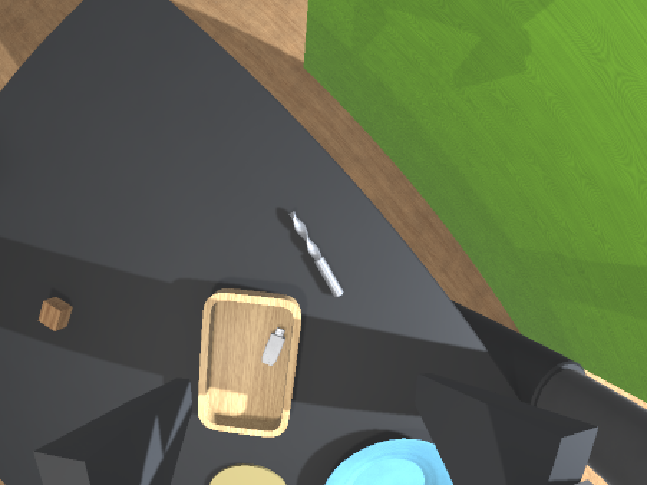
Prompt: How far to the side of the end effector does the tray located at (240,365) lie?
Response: Left 4.6cm.

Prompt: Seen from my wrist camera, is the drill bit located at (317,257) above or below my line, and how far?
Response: Up 3.5cm.

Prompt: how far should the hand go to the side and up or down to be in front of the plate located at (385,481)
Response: Right 11.0cm; down 21.3cm.

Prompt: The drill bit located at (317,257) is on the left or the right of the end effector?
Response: Right.

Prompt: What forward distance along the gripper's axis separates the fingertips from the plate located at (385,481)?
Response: 21.7cm.

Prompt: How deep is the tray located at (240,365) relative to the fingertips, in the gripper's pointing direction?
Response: 22.2cm.

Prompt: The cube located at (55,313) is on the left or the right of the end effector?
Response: Left.

